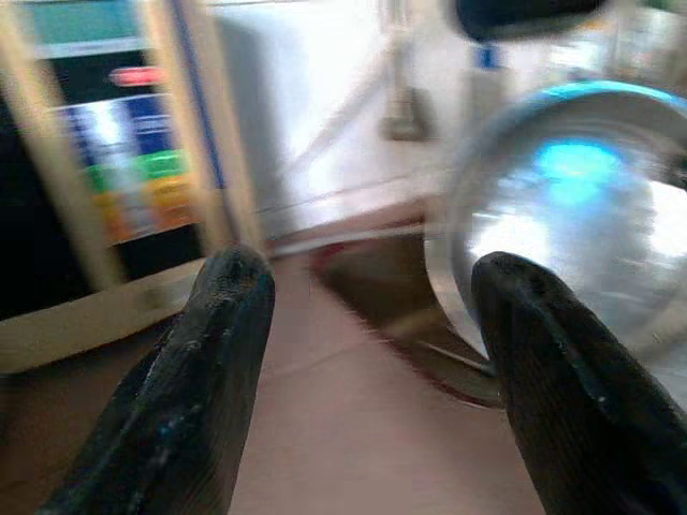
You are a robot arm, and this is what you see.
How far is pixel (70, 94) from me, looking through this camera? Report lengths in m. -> 0.278
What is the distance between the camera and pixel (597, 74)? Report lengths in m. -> 0.671
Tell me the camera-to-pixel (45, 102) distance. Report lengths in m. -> 0.273
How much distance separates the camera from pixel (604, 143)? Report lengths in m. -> 0.239
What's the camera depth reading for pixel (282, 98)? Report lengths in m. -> 0.519
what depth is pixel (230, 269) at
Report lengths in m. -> 0.088
